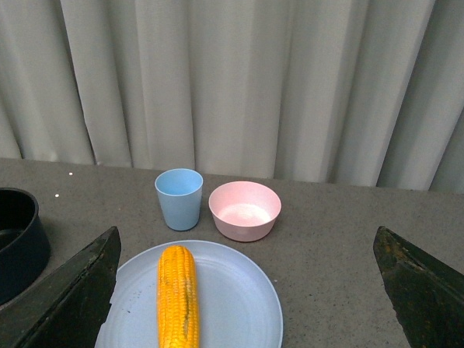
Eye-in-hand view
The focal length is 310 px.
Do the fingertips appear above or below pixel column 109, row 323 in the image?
Above.
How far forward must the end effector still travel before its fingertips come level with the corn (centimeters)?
12.5 centimeters.
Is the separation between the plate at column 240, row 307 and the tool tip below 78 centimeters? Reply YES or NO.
YES.
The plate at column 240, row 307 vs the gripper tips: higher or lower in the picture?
Lower.
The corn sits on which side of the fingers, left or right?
Left.
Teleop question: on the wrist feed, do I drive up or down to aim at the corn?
Down.
